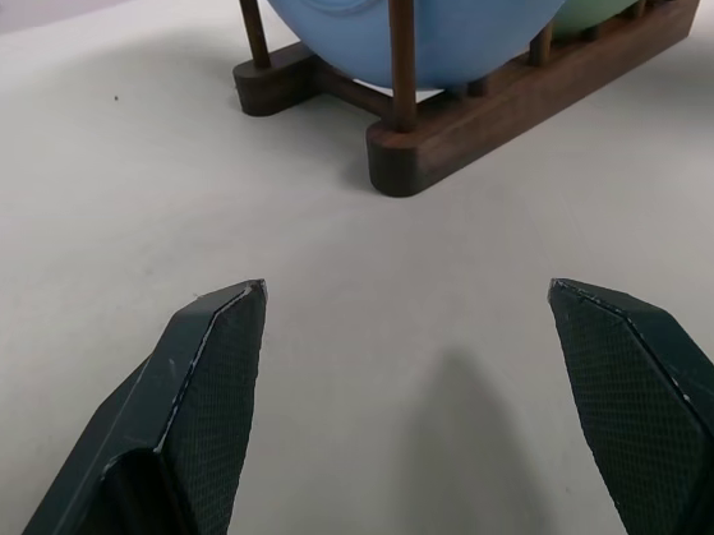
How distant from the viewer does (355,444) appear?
0.110 meters

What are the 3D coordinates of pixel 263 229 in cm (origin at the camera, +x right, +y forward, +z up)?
(-3.1, 17.1, 1.3)

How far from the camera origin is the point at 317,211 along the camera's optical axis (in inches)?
6.96

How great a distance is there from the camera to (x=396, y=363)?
0.414 ft

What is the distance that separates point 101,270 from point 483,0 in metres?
0.145

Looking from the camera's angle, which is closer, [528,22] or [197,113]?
[528,22]

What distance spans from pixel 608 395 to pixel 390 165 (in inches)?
4.43

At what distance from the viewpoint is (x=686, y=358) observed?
68 millimetres

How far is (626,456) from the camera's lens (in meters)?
0.075

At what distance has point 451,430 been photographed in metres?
0.112

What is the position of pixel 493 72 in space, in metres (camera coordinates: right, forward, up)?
(0.055, 0.200, 0.079)

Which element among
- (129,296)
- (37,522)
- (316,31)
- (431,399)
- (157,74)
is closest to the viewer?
(37,522)

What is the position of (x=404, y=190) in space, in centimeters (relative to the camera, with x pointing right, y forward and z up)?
(1.7, 17.8, 2.7)

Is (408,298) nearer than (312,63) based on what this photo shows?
Yes

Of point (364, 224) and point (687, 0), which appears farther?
point (687, 0)

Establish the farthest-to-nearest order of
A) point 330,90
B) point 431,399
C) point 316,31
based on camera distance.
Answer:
point 330,90 → point 316,31 → point 431,399

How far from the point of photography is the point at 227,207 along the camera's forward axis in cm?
18.2

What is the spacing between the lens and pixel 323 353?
130 millimetres

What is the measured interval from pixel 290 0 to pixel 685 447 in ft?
0.627

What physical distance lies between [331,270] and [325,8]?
0.097 meters

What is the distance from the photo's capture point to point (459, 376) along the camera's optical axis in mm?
122

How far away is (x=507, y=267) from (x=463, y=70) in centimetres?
7.4

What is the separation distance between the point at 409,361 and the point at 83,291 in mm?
102
